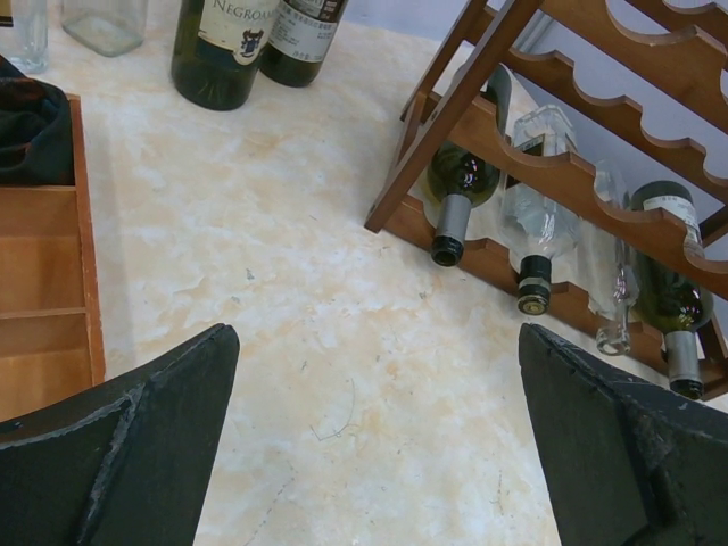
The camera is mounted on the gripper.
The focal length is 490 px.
Query: Compared with the point at (565, 76), is the point at (441, 443) closer to the camera?
A: Yes
B: No
Result: A
Query: How far away from the viewer does the point at (229, 382) sit?
A: 5.7 in
B: 20.5 in
C: 10.8 in
Result: A
Query: From where this photo was taken, how far away is the point at (243, 88)?
A: 9.7 in
B: 18.1 in
Result: B
Query: Of the point at (407, 265) and the point at (589, 410), which one is farther from the camera?
A: the point at (589, 410)
B: the point at (407, 265)
Result: B
Query: Quick sanity check: the point at (643, 365) more than 40 in out from the camera?
A: Yes
B: No
Result: B
Query: How far is the point at (589, 410) from the point at (565, 76)?
A: 20.3 in
B: 32.0 in
Result: A
